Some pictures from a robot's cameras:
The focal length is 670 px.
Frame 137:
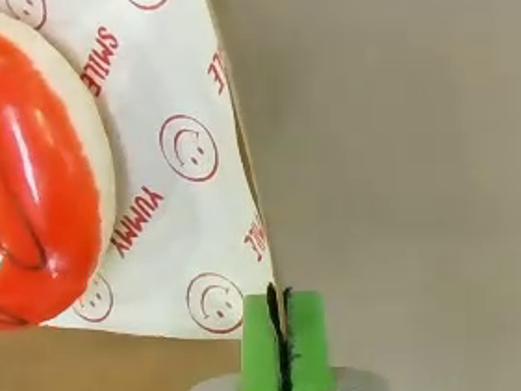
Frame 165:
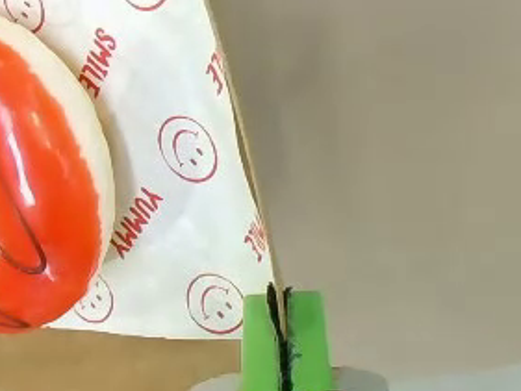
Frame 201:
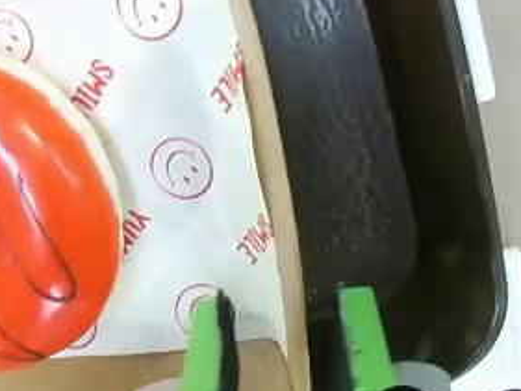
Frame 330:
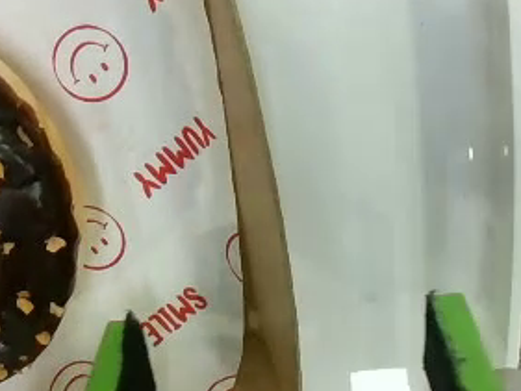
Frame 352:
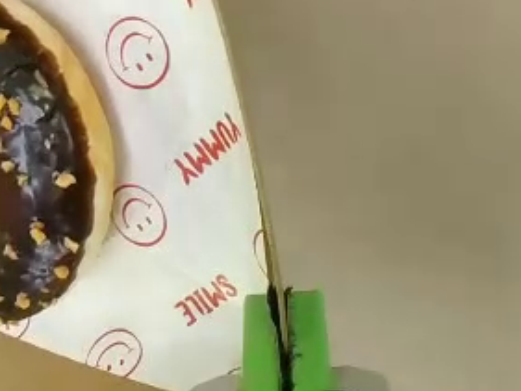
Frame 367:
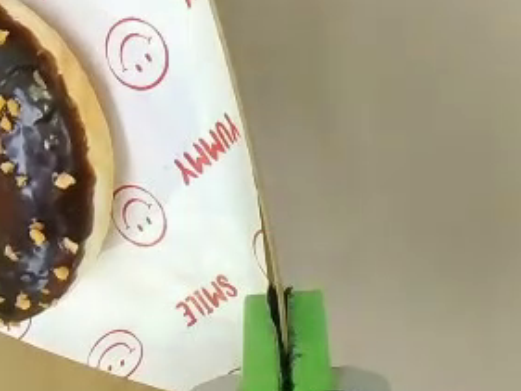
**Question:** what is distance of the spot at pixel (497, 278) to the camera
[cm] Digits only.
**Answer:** 44.0

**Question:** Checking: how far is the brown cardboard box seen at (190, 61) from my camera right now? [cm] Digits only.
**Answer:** 15.0

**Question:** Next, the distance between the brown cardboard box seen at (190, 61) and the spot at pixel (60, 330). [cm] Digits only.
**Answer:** 9.5

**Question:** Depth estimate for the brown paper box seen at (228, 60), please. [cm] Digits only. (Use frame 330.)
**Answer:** 13.5

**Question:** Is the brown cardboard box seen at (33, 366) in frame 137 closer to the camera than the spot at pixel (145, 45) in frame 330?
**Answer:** No.

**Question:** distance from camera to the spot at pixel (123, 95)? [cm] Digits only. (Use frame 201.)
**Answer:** 15.9

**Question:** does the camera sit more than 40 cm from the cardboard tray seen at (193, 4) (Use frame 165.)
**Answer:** No.

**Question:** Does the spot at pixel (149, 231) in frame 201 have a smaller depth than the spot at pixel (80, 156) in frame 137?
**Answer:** No.

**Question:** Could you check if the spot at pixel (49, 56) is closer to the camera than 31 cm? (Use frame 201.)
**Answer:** Yes.

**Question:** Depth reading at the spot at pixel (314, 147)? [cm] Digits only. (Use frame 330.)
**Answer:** 14.9

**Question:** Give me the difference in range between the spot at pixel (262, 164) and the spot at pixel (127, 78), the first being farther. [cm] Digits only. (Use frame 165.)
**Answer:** 26.7

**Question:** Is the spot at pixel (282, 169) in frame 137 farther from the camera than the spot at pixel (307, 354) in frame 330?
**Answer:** Yes.

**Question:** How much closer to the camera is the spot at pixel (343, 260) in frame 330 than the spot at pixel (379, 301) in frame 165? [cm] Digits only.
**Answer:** 30.1

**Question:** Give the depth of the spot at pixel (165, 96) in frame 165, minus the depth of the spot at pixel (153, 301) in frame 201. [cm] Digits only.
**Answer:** -2.8

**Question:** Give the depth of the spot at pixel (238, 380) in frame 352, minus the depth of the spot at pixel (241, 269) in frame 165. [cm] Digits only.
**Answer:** -4.7

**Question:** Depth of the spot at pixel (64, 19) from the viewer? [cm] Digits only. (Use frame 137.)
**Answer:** 15.6

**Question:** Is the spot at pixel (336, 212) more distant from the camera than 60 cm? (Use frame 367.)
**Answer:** No.

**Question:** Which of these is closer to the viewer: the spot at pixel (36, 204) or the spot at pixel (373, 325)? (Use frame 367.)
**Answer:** spot at pixel (36, 204)

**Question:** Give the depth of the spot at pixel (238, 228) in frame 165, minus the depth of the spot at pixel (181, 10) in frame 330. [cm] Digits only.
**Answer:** 3.3

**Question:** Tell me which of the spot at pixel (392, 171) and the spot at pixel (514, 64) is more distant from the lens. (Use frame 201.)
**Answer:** spot at pixel (514, 64)

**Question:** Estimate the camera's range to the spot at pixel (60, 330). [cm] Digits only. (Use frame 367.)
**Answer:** 19.5

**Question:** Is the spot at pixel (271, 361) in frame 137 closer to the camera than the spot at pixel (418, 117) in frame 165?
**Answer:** Yes.

